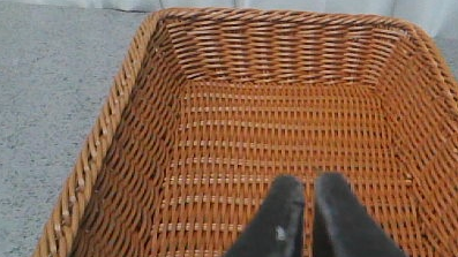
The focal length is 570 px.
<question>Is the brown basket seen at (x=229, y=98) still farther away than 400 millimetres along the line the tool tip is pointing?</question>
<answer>no</answer>
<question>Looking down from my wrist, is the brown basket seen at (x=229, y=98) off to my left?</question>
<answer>yes</answer>
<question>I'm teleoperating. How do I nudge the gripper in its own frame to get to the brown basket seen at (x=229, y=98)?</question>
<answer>left 60 millimetres; down 108 millimetres; forward 341 millimetres</answer>
